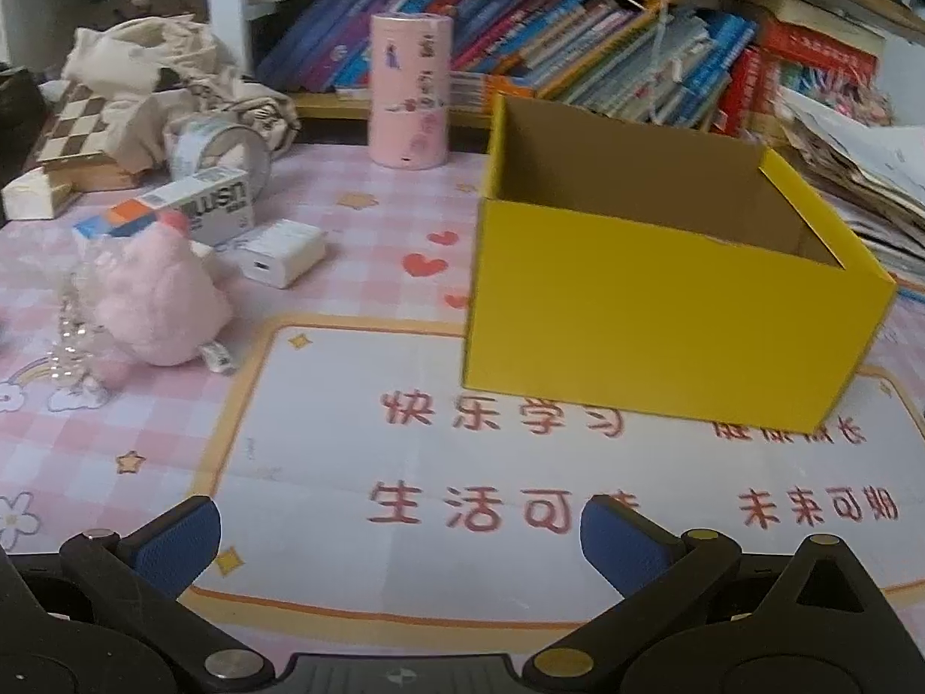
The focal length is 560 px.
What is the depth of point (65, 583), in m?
0.071
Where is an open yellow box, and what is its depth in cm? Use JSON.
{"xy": [665, 333], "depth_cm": 26.6}
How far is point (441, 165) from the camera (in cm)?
59.2
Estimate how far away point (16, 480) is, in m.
0.265
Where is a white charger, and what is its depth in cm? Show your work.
Pixel: (283, 252)
Edges: (248, 278), (313, 225)
Span in the image = √((313 − 248)² + (278 − 225)²) = 84 px
True span ≈ 6.3 cm
Distance from the camera = focal length × true span ÷ span in the image = 560 × 6.3 ÷ 84 = 42.0 cm
